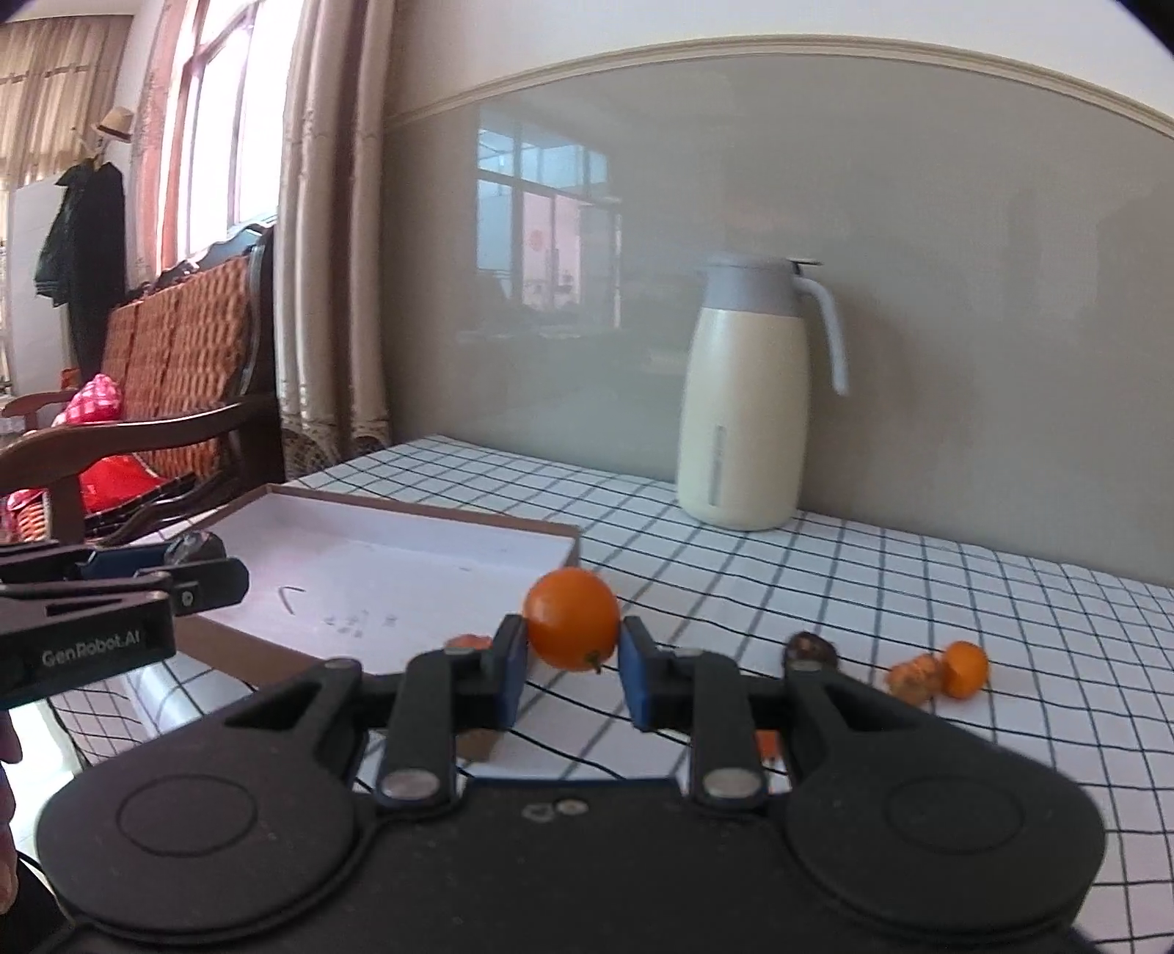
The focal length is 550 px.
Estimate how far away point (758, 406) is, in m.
0.488
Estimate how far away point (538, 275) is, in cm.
69.3
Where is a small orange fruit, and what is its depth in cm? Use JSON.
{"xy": [574, 618], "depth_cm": 13.8}
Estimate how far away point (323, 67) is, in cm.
60.3
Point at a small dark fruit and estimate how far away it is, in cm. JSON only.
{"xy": [807, 646], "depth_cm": 31.2}
